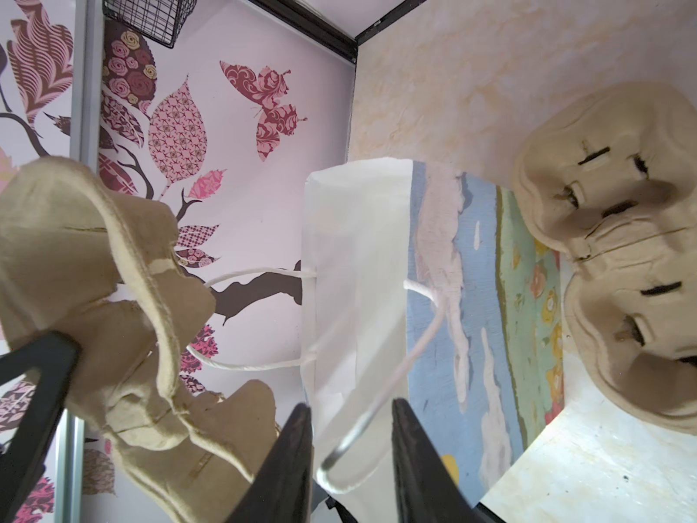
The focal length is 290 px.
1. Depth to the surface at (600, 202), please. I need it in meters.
Roughly 0.233 meters.
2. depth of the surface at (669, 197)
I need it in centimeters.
Roughly 19.2 centimeters from the viewpoint.
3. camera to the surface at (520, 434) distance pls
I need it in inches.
Maybe 9.6 inches.
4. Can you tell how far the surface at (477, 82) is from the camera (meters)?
I'd say 0.413 meters.
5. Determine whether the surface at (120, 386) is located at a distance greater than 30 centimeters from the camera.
No
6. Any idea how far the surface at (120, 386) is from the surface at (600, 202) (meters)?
Around 0.336 meters, point to point.
